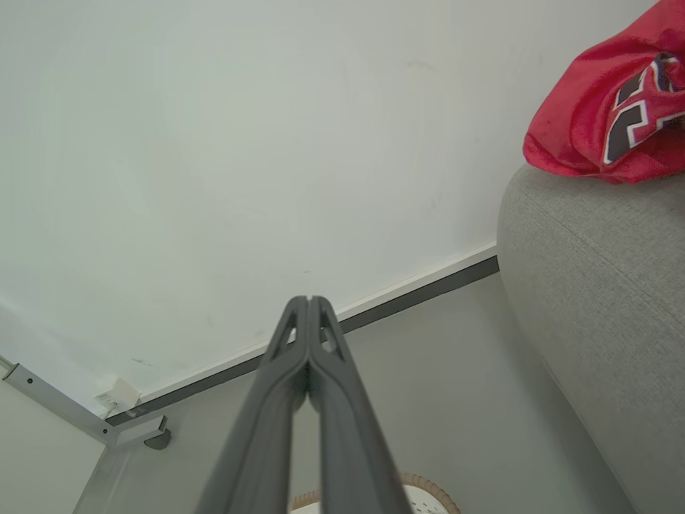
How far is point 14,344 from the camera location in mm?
829

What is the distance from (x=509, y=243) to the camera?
39.5cm

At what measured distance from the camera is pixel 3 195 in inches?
24.44

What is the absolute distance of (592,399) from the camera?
0.29 meters

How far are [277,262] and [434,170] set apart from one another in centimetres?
34.5

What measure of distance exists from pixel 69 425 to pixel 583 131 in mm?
1078

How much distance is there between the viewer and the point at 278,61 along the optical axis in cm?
53.6

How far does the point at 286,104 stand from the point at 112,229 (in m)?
0.43

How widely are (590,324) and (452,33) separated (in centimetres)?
45.3

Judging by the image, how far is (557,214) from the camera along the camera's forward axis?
31.8 centimetres

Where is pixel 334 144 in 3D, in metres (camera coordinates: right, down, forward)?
(-0.015, -0.188, 0.604)

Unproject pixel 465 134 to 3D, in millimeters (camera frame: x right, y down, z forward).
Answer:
(200, -199, 604)

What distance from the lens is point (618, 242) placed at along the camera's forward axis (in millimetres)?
257

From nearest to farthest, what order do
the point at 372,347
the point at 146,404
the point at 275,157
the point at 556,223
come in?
the point at 556,223, the point at 275,157, the point at 372,347, the point at 146,404

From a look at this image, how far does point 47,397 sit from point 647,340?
3.406 ft

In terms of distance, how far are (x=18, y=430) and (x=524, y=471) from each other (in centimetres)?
96.0

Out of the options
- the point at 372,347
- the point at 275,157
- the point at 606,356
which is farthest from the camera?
the point at 372,347

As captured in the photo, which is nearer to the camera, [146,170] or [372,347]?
[146,170]

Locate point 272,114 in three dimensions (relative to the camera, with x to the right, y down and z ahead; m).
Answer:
(-0.114, -0.229, 0.574)

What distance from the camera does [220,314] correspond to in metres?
0.79

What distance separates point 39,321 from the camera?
0.79m

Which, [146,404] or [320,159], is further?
[146,404]

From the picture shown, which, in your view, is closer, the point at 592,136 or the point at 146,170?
the point at 592,136
